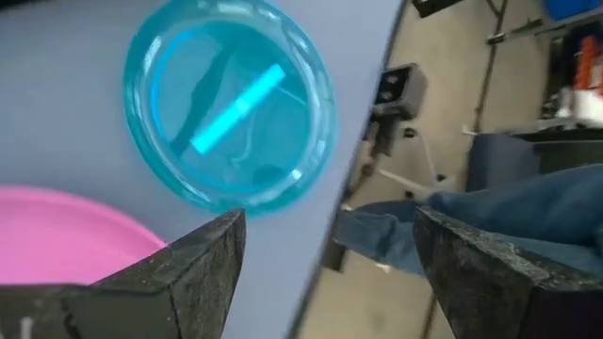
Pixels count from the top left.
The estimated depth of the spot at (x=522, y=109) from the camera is 87.2 inches.
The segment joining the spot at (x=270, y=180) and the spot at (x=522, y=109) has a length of 102.8 inches.
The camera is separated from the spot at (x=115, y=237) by 6.0 inches.
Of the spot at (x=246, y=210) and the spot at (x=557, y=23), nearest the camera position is the spot at (x=246, y=210).
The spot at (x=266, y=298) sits 8.8 inches from the camera.
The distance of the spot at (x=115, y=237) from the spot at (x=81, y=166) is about 1.8 inches.
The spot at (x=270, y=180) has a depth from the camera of 8.8 inches.
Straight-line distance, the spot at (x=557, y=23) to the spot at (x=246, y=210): 91.0 inches.
